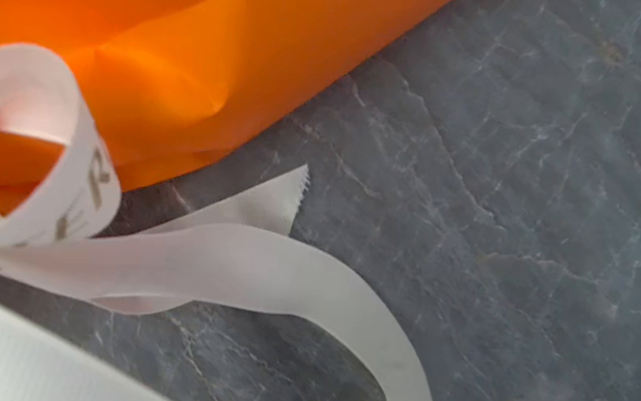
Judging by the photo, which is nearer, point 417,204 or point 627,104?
point 417,204

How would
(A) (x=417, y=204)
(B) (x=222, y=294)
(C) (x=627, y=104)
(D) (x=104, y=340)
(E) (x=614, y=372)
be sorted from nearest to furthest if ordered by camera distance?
(D) (x=104, y=340)
(B) (x=222, y=294)
(A) (x=417, y=204)
(E) (x=614, y=372)
(C) (x=627, y=104)

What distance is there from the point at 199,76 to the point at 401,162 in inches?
4.81

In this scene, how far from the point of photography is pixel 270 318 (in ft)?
0.60

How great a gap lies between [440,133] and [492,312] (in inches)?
2.59

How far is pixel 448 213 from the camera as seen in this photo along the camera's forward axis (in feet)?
0.74

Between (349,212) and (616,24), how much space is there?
16.0 centimetres

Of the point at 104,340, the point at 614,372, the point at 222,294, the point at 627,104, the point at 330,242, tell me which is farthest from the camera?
the point at 627,104

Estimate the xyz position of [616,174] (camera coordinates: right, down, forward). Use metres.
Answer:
(0.116, -0.008, 0.269)

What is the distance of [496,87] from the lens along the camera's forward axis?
0.25 metres

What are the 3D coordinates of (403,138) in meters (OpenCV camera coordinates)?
(0.028, -0.021, 0.226)

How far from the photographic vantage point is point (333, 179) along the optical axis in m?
0.21

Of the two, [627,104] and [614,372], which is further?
[627,104]

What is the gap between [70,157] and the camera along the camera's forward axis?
86 mm

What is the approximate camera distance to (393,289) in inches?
8.19

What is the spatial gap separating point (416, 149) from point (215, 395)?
116 millimetres

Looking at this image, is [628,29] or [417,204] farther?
[628,29]

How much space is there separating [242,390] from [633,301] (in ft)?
0.54

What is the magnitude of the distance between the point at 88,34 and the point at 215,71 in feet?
0.09

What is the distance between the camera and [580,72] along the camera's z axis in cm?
27.5

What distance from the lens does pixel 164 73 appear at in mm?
111

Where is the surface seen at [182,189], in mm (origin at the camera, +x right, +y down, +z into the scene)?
(-47, -4, 181)

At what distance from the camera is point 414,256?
21.5 cm
